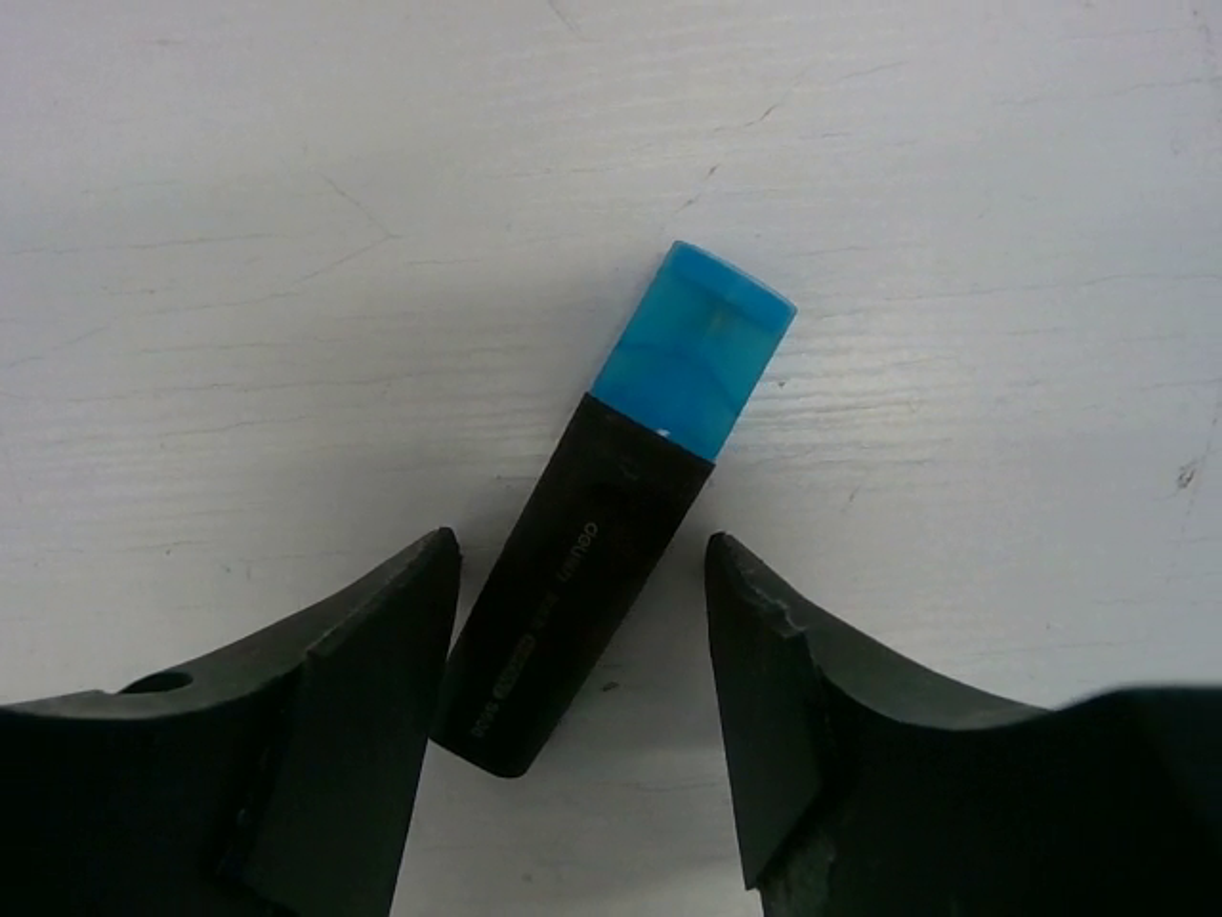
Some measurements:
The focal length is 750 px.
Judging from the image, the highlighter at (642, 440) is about 10.3 cm long.
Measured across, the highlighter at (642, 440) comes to 2.6 cm.
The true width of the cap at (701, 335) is 2.5 cm.
